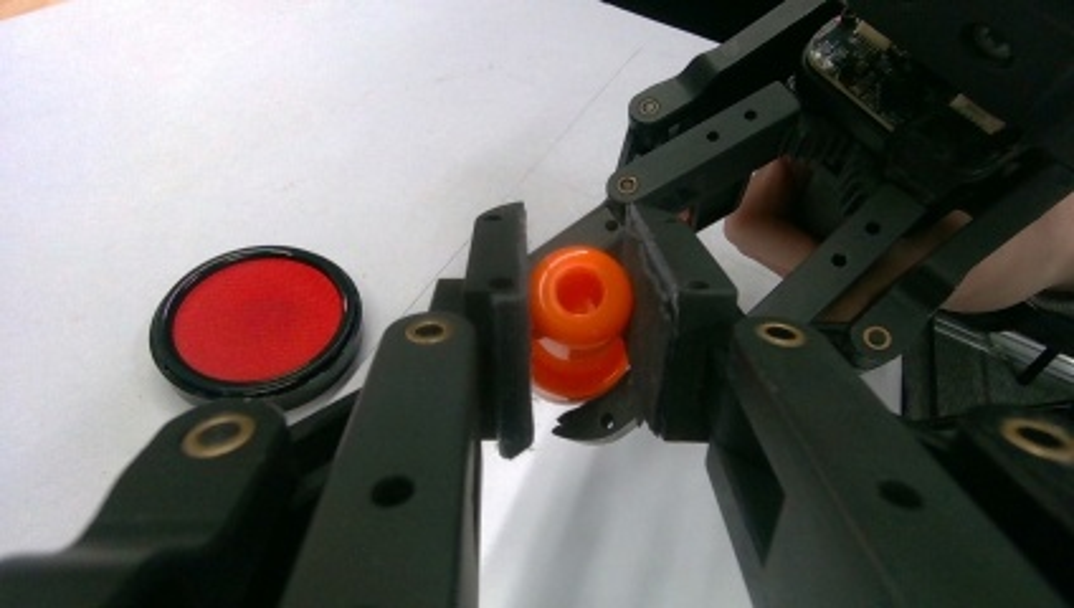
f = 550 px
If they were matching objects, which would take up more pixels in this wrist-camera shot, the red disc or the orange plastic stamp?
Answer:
The orange plastic stamp.
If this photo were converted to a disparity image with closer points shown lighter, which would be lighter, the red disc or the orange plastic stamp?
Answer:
The orange plastic stamp.
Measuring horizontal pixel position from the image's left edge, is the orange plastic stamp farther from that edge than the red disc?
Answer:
Yes.
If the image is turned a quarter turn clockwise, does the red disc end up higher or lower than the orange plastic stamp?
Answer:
Higher.
